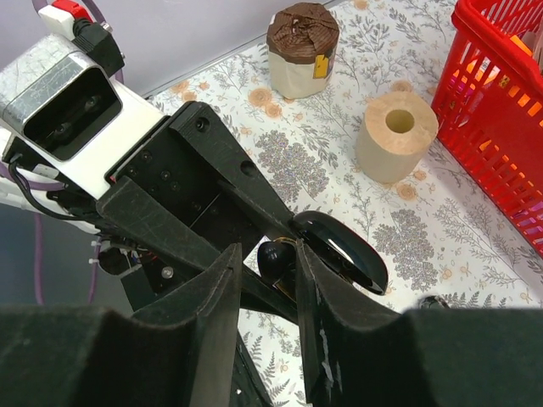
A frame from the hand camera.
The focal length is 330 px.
Prompt: My fingers vs the tan tape roll near (x=397, y=136): how far apart, left to right?
A: right by 7.0 inches B: left by 7.0 inches
Response: A

Prompt: How should I move, left or right, to get my gripper in line with the red basket near (x=501, y=110)?
A: left B: right
Response: B

Prompt: how far do I still have to push forward to be even with the red basket near (x=501, y=110)
A: 2.7 inches B: 10.8 inches C: 5.4 inches D: 21.6 inches
Response: B

Prompt: How far is the tan tape roll near (x=397, y=136) beyond where the jaws currently end, along the gripper axis?
A: 18.1 inches B: 11.8 inches
Response: B

